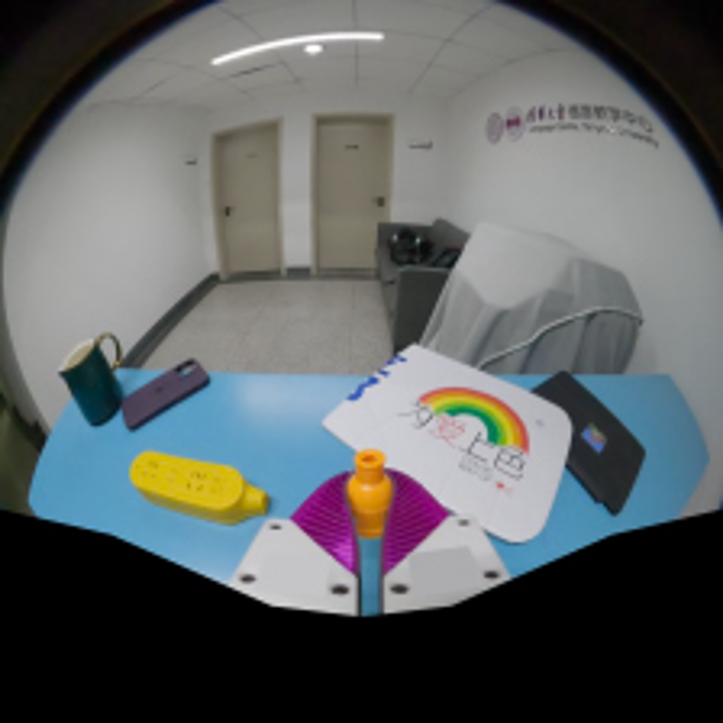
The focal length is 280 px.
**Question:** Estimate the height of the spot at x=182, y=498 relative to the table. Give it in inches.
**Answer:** 1.3 inches

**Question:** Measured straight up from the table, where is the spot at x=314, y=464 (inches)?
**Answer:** 0.0 inches

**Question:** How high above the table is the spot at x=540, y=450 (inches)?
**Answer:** 0.7 inches

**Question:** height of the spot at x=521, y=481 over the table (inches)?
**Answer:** 0.7 inches

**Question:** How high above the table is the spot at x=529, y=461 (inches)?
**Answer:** 0.7 inches

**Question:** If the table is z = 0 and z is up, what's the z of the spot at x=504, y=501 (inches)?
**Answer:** 0.6 inches

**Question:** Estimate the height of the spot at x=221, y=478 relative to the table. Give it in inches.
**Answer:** 1.3 inches

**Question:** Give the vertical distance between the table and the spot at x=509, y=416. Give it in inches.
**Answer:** 0.6 inches

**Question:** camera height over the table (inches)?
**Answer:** 10.6 inches

